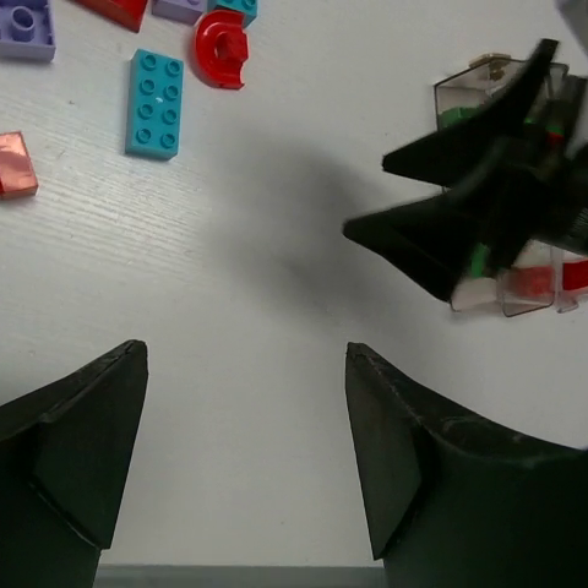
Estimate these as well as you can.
If the cyan two-by-four brick @ (157, 103) and the purple brick @ (23, 27) swapped places, would the cyan two-by-four brick @ (157, 103) end up farther left in the picture?
yes
Which half, bottom or top, does the purple brick @ (23, 27) occupy after the frame is given a three-quarter turn anticlockwise?
top
Suppose someone exchanges the positions of the small red brick @ (7, 165) and the cyan two-by-four brick @ (157, 103); where would the small red brick @ (7, 165) sit relative to the cyan two-by-four brick @ (157, 103) in the photo, right or left?
right
If fog creeps into the image from the bottom edge, which of the purple brick @ (23, 27) or the small red brick @ (7, 165) is swallowed first?
the small red brick
